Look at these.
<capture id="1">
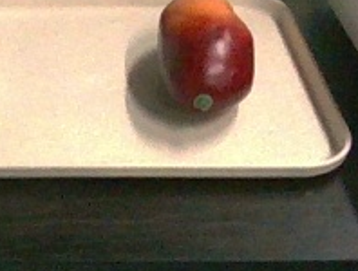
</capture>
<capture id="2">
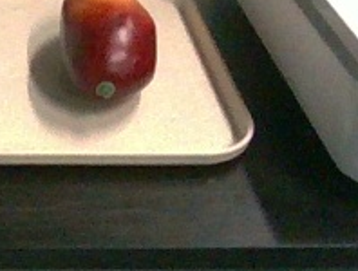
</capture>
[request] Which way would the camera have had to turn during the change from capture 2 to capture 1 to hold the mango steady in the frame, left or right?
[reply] right
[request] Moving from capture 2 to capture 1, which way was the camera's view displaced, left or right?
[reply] left
